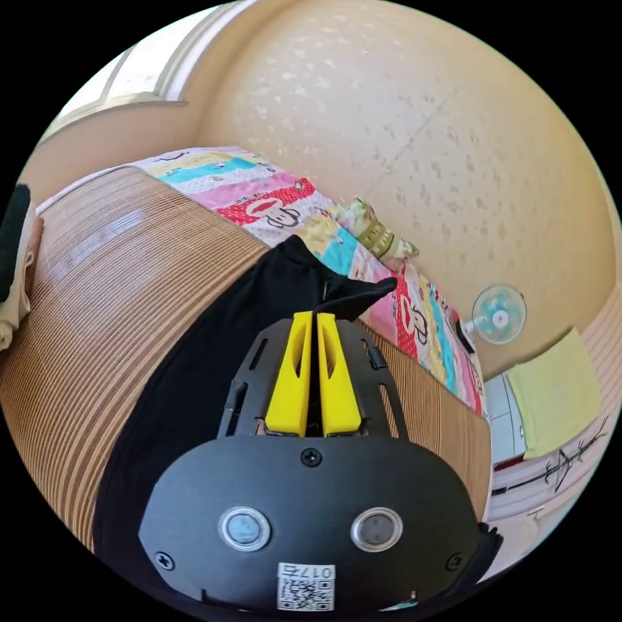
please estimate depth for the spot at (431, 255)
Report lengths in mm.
992 millimetres
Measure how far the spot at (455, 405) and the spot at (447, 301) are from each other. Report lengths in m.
0.830 metres
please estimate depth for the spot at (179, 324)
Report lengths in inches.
11.0 inches
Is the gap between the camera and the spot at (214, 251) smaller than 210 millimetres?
No
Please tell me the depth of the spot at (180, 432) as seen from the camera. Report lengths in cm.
19.7 centimetres
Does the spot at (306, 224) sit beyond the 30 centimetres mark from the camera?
Yes
